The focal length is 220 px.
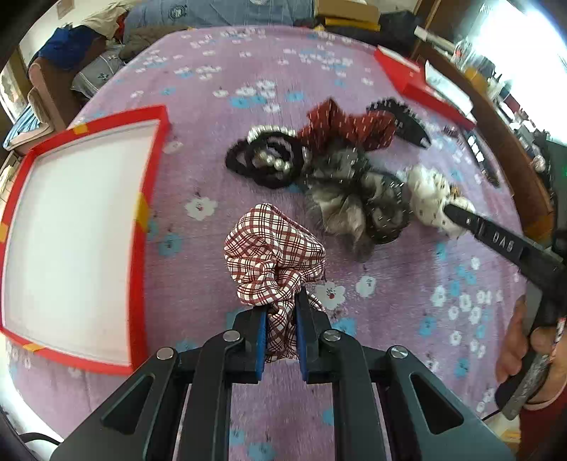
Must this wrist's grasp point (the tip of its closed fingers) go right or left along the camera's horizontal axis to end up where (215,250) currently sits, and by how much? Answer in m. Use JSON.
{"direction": "left", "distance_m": 0.053}

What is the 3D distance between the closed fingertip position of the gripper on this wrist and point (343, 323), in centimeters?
6.6

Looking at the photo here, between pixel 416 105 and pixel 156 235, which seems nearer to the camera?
pixel 156 235

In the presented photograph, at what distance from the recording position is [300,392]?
13.5 cm

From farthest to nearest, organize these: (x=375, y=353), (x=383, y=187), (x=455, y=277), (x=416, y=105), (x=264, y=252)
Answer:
1. (x=416, y=105)
2. (x=455, y=277)
3. (x=383, y=187)
4. (x=264, y=252)
5. (x=375, y=353)

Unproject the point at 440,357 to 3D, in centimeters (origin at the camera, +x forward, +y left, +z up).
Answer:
(15.4, -16.3, -12.4)

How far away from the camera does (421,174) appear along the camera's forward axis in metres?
0.18

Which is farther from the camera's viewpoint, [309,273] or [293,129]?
[293,129]

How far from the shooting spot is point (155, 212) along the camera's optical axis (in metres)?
0.17

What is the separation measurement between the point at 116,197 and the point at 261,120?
0.589 ft

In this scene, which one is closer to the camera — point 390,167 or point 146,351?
point 146,351

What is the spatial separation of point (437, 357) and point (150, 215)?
1.019 feet

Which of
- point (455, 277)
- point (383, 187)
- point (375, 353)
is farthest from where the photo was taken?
point (455, 277)

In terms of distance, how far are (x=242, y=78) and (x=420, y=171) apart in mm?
277

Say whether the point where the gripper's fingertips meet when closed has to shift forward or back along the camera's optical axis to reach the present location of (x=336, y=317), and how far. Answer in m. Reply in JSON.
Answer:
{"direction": "forward", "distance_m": 0.030}

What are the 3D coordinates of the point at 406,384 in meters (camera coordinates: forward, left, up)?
(0.048, -0.038, -0.045)

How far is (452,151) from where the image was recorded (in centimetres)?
28.1

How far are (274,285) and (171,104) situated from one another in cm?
27.9

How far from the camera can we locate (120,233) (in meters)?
0.15

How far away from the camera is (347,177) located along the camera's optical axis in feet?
0.54

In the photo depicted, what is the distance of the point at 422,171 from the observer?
7.22 inches

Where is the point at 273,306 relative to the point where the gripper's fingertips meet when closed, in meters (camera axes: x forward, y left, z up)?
(-0.030, 0.004, 0.001)

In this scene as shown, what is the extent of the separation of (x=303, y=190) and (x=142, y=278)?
0.524 ft

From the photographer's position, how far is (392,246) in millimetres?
190

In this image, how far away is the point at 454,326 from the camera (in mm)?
168

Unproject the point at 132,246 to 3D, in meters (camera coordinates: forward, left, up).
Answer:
(0.130, 0.107, -0.007)

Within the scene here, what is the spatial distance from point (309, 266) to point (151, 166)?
16.5cm
